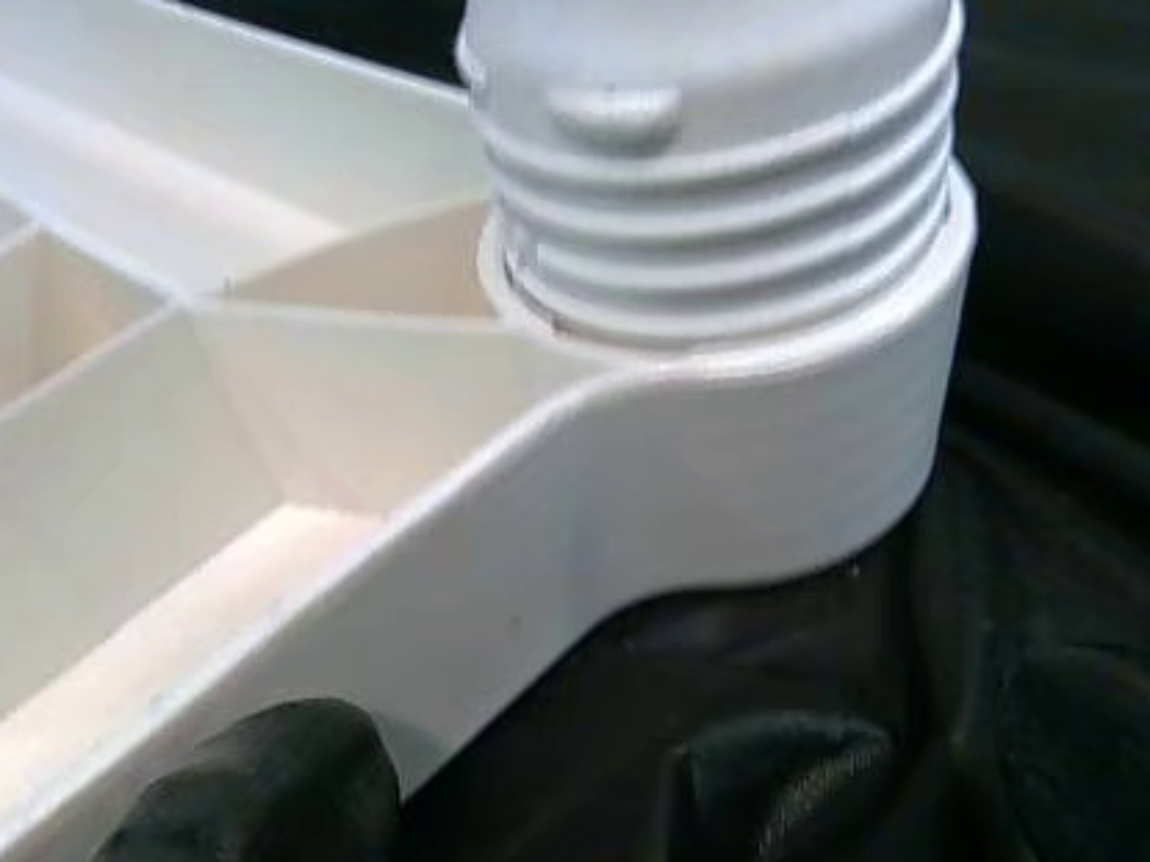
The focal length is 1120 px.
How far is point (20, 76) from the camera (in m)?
0.242
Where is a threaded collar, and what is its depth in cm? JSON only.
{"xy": [719, 173], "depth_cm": 9.3}
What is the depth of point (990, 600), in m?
0.130
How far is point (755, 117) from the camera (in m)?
0.091
